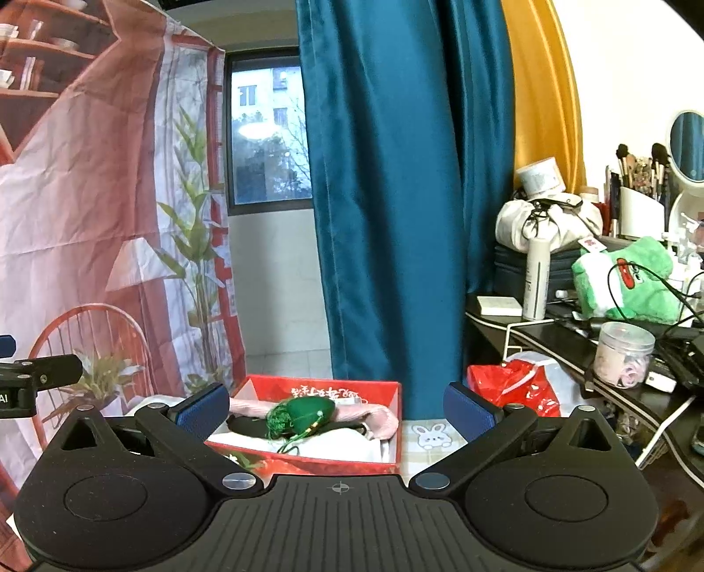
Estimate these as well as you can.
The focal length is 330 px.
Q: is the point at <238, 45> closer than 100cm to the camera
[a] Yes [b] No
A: b
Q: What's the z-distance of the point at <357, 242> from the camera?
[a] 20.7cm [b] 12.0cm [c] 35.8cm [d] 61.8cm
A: d
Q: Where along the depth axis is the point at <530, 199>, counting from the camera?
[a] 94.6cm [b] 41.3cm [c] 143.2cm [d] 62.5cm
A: d
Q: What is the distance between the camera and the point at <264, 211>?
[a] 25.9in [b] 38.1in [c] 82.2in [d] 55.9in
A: c
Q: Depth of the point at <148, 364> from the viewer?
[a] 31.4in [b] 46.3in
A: a
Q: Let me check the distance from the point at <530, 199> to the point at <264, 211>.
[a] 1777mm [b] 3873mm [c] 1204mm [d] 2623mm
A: a
